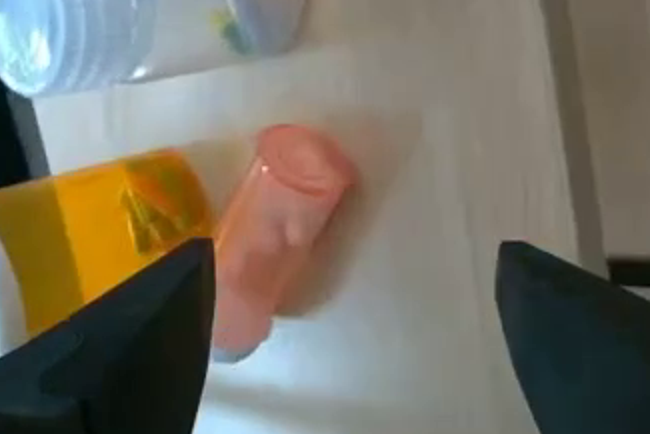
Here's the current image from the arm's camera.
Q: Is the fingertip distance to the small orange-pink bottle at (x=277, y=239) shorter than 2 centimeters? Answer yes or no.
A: No
